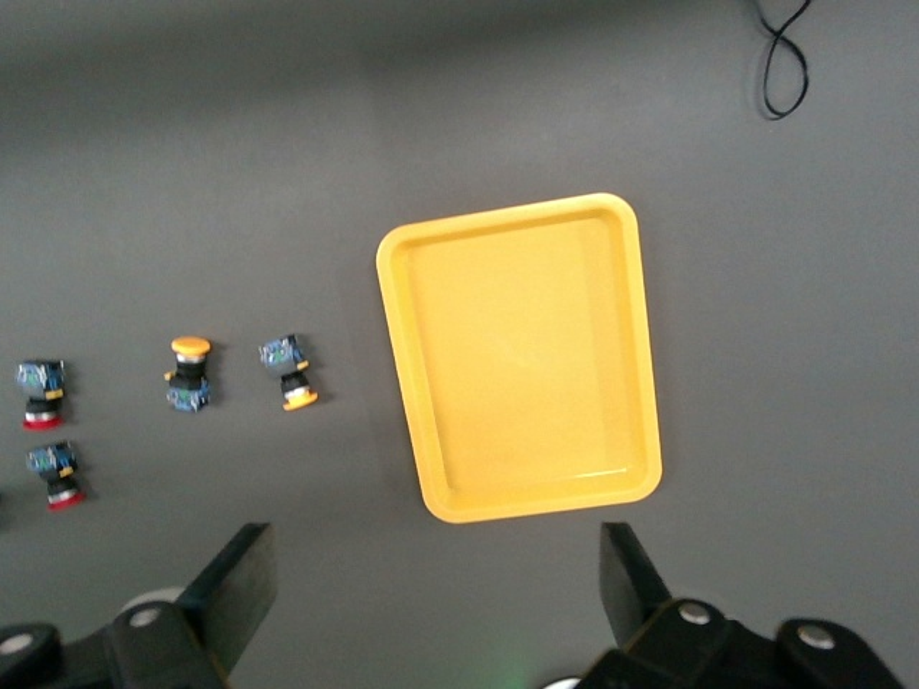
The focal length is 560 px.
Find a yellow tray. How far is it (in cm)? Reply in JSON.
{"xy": [514, 305], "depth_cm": 59.8}
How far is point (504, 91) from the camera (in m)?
0.554
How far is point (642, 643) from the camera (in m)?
0.096
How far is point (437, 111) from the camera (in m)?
0.562
